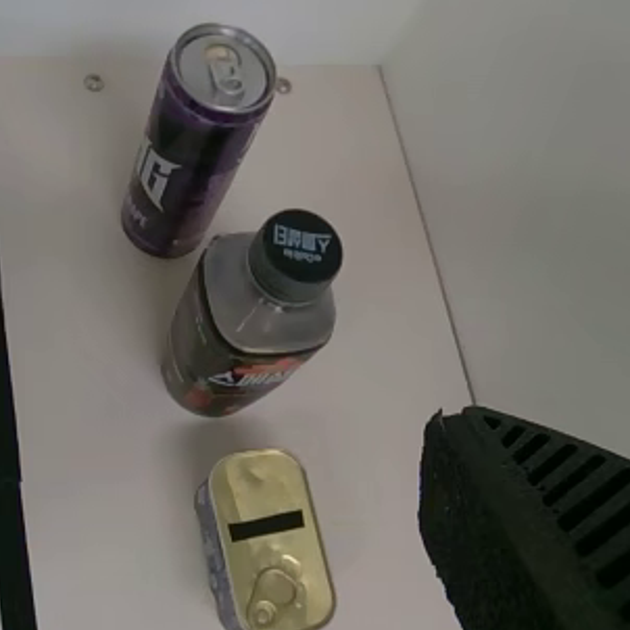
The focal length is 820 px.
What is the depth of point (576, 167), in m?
0.45
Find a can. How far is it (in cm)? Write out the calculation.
Position in the image: (215, 84)
Endpoints: (147, 126), (243, 156)
Size in pixels = √((243 − 147)² + (156 − 126)²) = 101 px
Physical size ≈ 5.3 cm
Depth = focal length × physical size ÷ size in pixels = 820 × 5.3 ÷ 101 = 43.0 cm
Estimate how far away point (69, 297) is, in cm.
50.9
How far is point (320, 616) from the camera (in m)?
0.43
